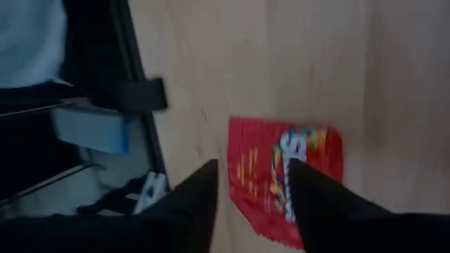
Q1. Shift needed to aim at the red packet at (257, 168), excluding any forward motion (millimetres)? Leave out the unit. Positive means right and down.
A1. 7, 17

Q2. Tell me the along-axis distance from the gripper's tips to the red packet at (257, 168). [millimetres] Leave out the unit.
A2. 26

